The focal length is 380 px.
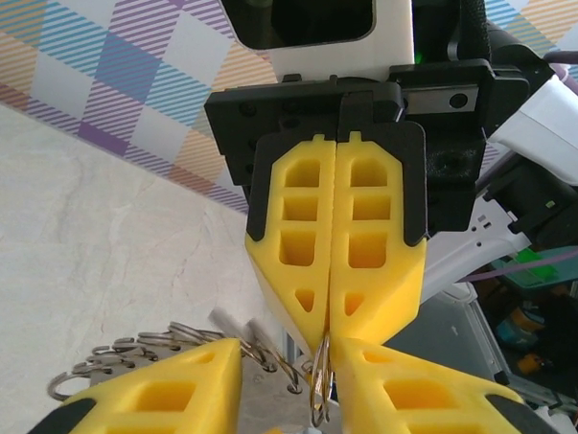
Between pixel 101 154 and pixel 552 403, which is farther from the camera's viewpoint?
pixel 552 403

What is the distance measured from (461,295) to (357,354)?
0.968 metres

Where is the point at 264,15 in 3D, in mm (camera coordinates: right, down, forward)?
(-7, -60, 111)

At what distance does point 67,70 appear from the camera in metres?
0.619

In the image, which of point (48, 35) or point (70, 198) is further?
point (48, 35)

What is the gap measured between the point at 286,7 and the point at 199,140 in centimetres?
62.1

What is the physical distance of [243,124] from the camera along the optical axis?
141 mm

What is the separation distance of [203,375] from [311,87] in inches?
3.93

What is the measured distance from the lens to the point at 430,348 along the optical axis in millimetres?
751

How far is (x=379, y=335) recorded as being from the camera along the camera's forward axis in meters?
0.101

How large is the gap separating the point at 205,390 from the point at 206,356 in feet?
0.048

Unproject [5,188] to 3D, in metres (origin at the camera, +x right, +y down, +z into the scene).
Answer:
(-0.371, -0.038, 0.484)

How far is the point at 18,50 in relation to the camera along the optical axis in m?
0.598

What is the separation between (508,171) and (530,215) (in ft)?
0.175

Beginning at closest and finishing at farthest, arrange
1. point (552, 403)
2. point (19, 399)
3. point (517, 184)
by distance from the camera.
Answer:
point (19, 399)
point (517, 184)
point (552, 403)

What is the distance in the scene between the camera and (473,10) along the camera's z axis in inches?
7.24

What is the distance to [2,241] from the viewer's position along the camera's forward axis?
1.432ft

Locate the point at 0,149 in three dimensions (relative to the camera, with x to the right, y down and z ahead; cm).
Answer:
(-40.6, -9.5, 52.1)

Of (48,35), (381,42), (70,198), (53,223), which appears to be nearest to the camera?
(381,42)

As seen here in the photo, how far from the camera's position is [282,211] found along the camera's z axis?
0.110 meters

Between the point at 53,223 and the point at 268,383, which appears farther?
the point at 53,223

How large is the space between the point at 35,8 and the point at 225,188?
419mm

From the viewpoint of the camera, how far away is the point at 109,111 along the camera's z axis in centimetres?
66.5
